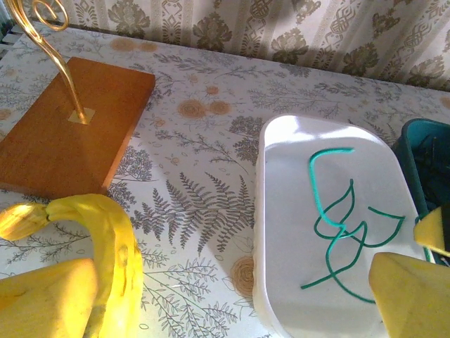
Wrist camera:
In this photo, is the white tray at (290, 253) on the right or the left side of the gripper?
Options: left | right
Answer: right
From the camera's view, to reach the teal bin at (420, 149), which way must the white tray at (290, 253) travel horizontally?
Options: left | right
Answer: right
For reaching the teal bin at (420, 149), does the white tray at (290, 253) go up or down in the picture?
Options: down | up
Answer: up
